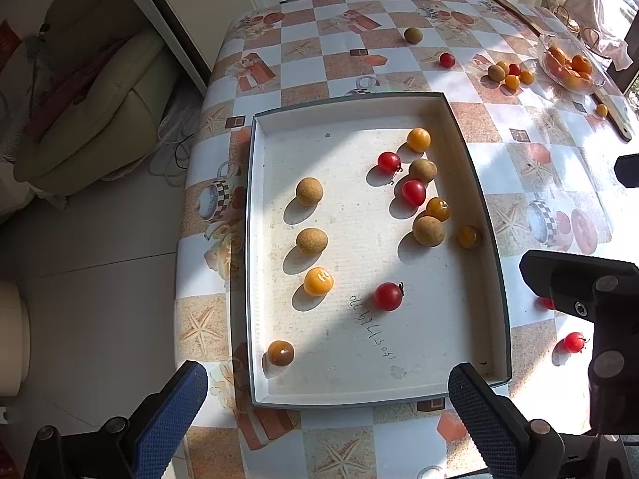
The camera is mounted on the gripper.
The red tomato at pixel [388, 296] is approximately 2.4 centimeters in width.
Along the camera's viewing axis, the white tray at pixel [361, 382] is 23.6 centimeters out.
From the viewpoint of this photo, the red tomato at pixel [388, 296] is 22.7 centimeters away.
